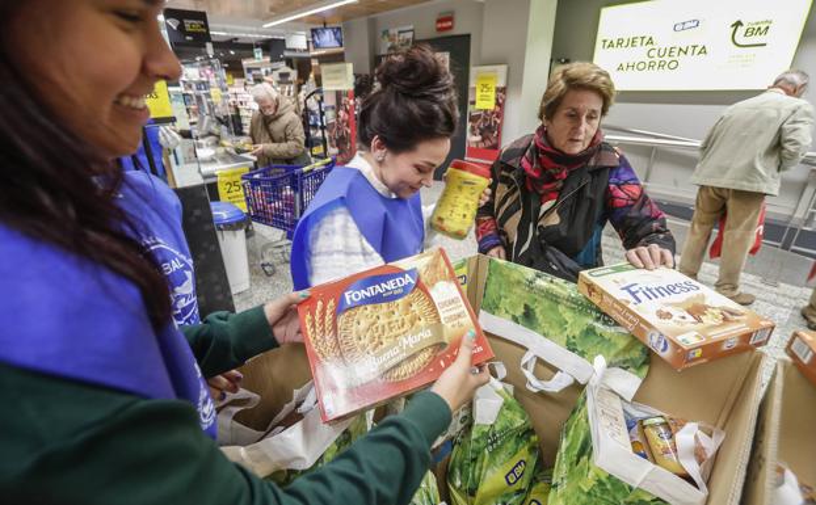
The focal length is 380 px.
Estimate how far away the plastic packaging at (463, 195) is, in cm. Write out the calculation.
Edges: (474, 162), (446, 236)
Real size: about 24.9 cm
Size in the image = sqrt((474 - 446)^2 + (236 - 162)^2) = 79 px
Distance = focal length * real size / size in the image = 380 * 24.9 / 79 = 119.8 cm
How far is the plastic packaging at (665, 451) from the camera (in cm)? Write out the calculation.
Edges: (661, 415), (683, 479)
Real size: about 14.0 cm
Size in the image = sqrt((683 - 661)^2 + (479 - 415)^2) = 68 px
Distance = focal length * real size / size in the image = 380 * 14.0 / 68 = 78.2 cm
